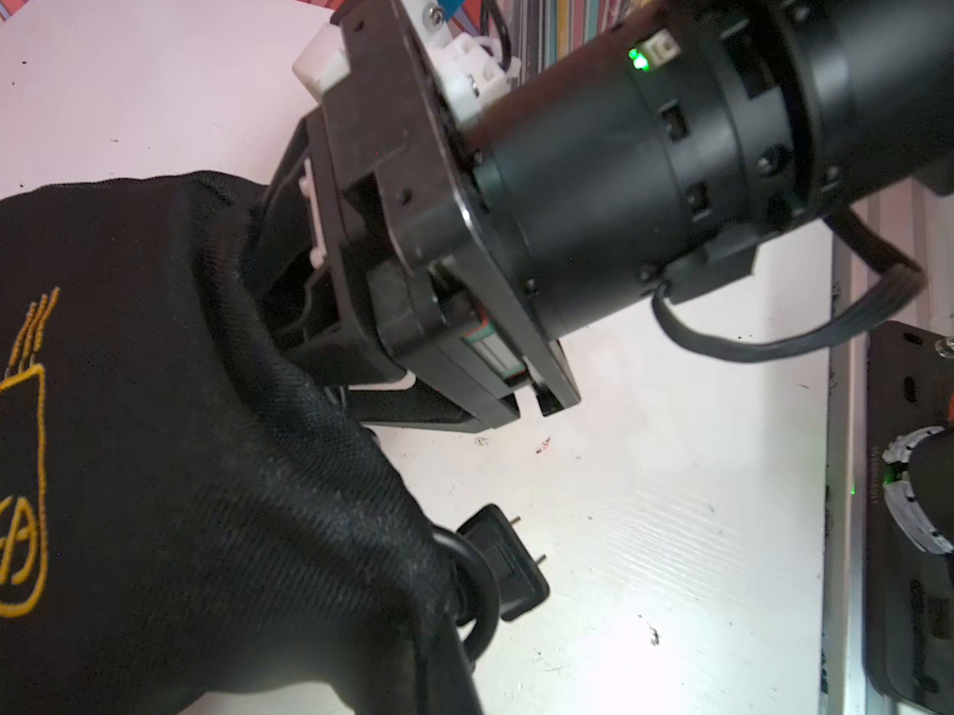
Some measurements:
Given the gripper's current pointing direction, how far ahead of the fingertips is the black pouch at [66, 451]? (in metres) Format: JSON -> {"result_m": 0.035}
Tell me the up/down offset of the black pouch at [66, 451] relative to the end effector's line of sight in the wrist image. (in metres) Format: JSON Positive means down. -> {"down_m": -0.018}
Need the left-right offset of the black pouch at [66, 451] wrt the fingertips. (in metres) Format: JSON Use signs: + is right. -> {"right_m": -0.087}
